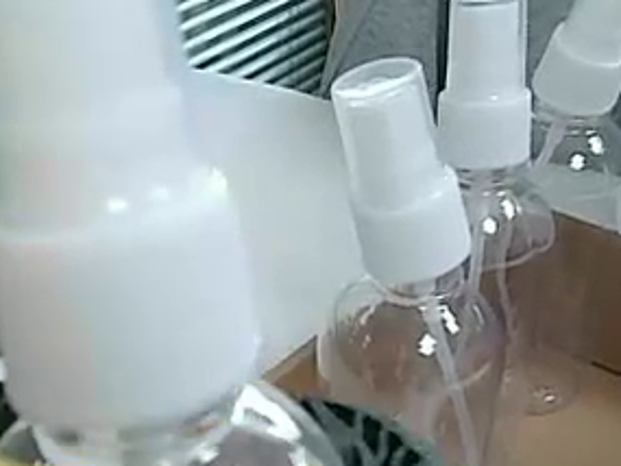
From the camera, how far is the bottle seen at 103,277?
Roughly 99 mm

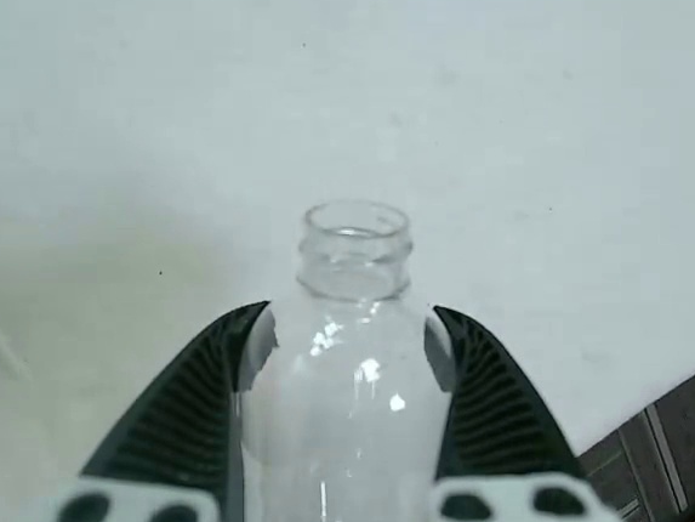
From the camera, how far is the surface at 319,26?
Roughly 177 mm

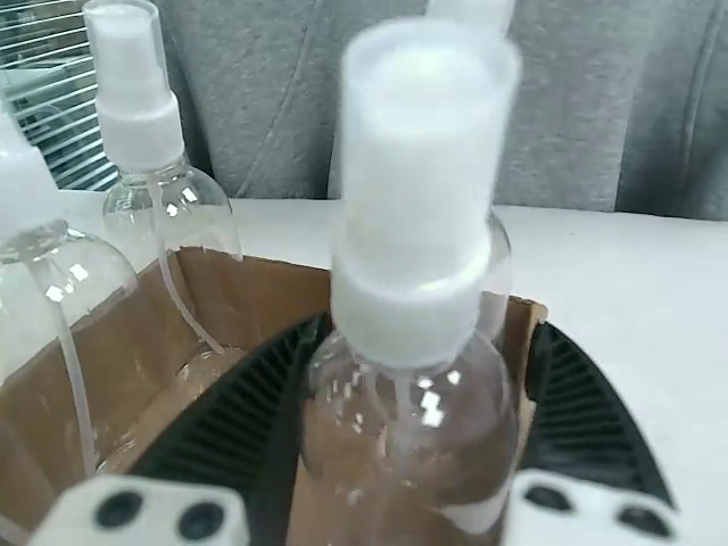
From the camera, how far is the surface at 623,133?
Roughly 282 mm

